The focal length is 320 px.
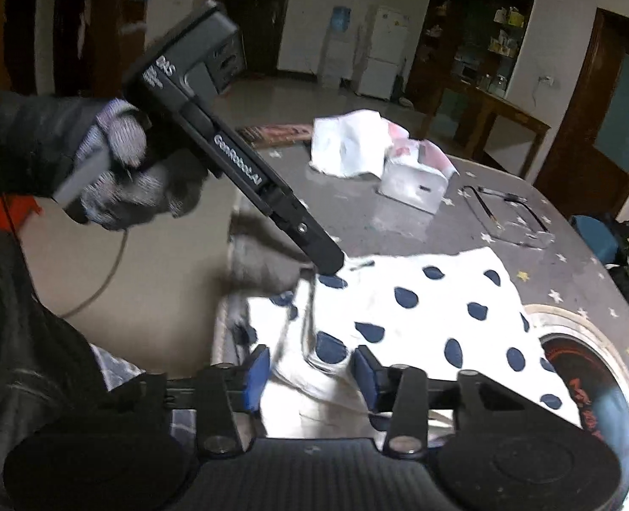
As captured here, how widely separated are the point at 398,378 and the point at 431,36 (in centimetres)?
527.2

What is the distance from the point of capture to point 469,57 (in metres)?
3.122

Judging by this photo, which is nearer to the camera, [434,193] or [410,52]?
[434,193]

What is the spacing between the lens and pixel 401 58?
3983 millimetres

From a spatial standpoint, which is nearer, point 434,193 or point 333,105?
point 434,193

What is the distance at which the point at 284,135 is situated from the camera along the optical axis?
504mm

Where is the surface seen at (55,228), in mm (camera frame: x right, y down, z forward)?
(-1362, -167, 1257)

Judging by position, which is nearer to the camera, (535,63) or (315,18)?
(535,63)

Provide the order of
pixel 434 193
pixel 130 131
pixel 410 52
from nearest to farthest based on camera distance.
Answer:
pixel 130 131, pixel 434 193, pixel 410 52

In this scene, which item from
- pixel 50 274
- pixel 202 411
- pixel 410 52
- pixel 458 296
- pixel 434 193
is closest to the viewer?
pixel 202 411

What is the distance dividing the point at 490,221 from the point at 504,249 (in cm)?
6.6

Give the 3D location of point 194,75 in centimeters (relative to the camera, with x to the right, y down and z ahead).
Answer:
(-7.8, -12.0, 17.4)

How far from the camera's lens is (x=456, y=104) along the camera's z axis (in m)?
3.747

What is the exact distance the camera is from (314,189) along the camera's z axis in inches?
15.39

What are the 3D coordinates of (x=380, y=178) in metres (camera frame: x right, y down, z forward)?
(0.094, -0.110, 0.439)

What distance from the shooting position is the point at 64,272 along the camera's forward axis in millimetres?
1072

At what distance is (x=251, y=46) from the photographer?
3.928m

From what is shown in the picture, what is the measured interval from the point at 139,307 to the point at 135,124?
3.419 feet

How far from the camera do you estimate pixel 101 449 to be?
0.143 feet

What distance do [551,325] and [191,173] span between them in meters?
0.395

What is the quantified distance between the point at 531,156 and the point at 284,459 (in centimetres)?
303.8

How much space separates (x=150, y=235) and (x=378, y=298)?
4.560 feet

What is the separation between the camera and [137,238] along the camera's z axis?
1297 mm
